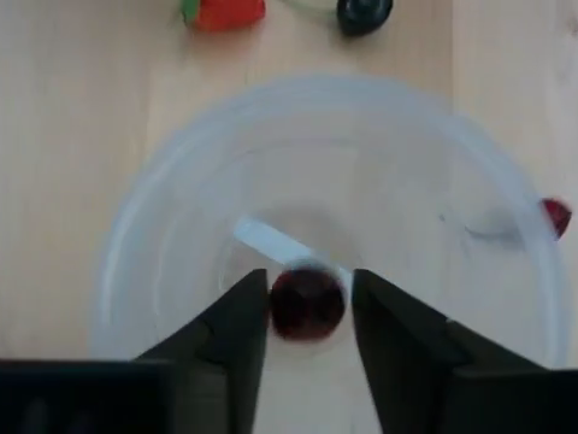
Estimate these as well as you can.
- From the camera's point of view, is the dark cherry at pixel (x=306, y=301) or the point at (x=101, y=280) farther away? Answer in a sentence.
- Comparing the dark cherry at pixel (x=306, y=301) and the point at (x=101, y=280), the more distant object is the point at (x=101, y=280).
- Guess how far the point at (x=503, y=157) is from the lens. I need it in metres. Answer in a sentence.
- The z-distance from the camera to the point at (x=503, y=157) is 0.190 m.
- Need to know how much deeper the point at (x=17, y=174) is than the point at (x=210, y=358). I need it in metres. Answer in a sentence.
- From the camera, the point at (x=17, y=174) is more distant than the point at (x=210, y=358) by 0.105 m.
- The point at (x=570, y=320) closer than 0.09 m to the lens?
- Nope.
